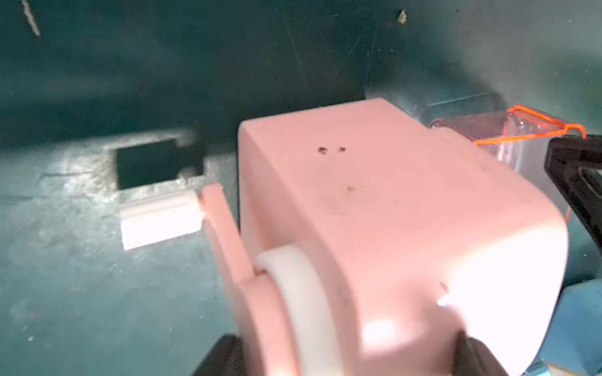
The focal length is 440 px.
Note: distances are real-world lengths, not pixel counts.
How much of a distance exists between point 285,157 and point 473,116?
10.0 centimetres

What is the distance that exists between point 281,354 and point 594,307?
0.268 m

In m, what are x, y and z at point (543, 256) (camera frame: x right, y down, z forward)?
(0.054, 0.014, 0.095)

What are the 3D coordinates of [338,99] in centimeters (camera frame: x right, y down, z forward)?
(1.3, -2.8, 14.4)

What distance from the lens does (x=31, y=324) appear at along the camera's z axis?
0.140 m

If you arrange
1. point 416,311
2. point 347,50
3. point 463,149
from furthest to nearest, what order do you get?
1. point 347,50
2. point 463,149
3. point 416,311

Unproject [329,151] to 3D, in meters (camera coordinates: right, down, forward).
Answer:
(0.008, -0.009, 0.114)

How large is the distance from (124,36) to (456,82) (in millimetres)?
115

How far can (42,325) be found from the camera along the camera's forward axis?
14.1cm

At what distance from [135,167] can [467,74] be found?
0.396ft

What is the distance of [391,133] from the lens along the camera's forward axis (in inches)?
4.75

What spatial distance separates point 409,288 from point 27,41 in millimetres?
98

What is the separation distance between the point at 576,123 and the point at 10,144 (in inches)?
9.05

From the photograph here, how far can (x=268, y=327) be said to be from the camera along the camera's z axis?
8.9 centimetres

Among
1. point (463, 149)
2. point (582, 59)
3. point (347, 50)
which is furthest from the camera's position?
point (582, 59)

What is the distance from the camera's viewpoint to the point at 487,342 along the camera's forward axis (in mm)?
98

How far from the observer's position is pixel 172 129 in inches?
5.02

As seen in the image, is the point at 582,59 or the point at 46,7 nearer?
the point at 46,7

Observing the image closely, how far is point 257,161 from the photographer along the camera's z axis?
0.389ft

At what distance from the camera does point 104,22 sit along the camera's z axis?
108mm

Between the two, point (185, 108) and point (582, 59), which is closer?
point (185, 108)

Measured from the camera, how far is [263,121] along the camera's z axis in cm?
12.7

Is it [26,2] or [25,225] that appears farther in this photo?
[25,225]
